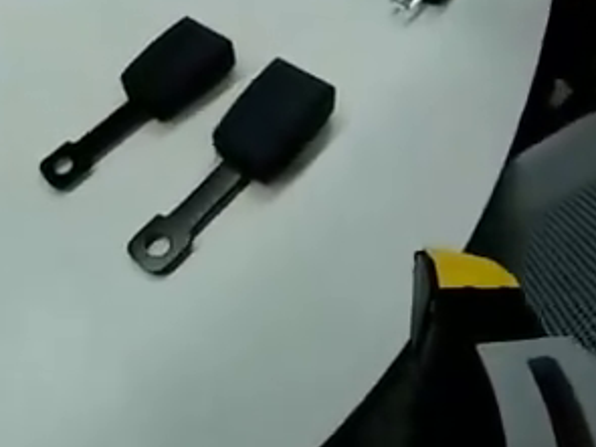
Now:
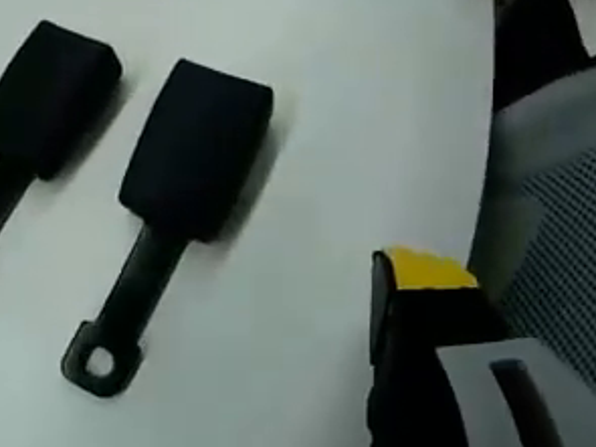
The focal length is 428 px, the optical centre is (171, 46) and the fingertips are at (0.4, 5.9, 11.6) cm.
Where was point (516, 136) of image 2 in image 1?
[522, 172]
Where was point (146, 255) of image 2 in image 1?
[218, 182]
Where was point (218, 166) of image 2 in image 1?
[287, 125]
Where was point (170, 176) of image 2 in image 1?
[250, 132]
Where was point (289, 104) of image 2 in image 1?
[349, 107]
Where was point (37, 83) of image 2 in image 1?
[173, 54]
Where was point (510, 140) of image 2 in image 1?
[516, 175]
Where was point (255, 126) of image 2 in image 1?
[318, 109]
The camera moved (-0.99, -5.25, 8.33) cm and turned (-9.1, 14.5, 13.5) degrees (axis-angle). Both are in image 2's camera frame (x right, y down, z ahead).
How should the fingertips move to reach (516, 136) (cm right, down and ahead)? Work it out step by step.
Same point in image 1: (522, 172)
Lens distortion: too large to triangulate
Estimated depth ≈ 17.6 cm
Right of the camera ≈ 19.0 cm
Down from the camera ≈ 4.9 cm
Offset = (right, down, depth) − fingertips = (19.0, 4.9, 17.6) − (0.4, 5.9, 11.6) = (18.6, -1.0, 6.0) cm
If I closed now, would that point be between the fingertips? no
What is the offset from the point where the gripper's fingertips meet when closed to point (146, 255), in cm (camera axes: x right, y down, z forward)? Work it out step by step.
Same point in image 1: (218, 182)
Lens distortion: too large to triangulate
Estimated depth ≈ 17.0 cm
Right of the camera ≈ -1.1 cm
Down from the camera ≈ 9.1 cm
Offset = (right, down, depth) − fingertips = (-1.1, 9.1, 17.0) − (0.4, 5.9, 11.6) = (-1.5, 3.2, 5.4) cm
If I closed now, would that point be between the fingertips? no
